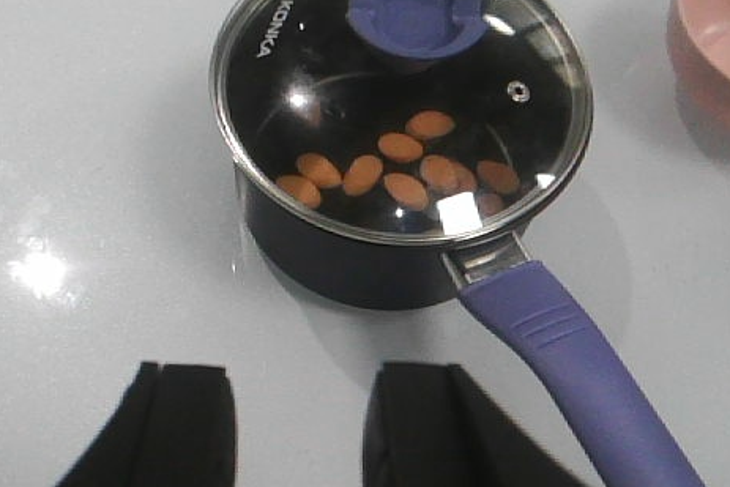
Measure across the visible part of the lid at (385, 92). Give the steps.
Actual span ~ 17.2 cm
Endpoints: (213, 92), (590, 92)
Apparent span = 590 - 213 = 377 px
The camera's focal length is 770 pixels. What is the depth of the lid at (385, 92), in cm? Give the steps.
Depth = focal length * actual span / apparent span = 770 * 17.2 / 377 = 35.1 cm
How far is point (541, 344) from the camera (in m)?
0.29
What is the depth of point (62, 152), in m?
0.44
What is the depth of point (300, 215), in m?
0.32
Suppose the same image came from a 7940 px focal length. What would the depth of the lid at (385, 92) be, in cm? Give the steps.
Depth = focal length * actual span / apparent span = 7940 * 17.2 / 377 = 362.2 cm
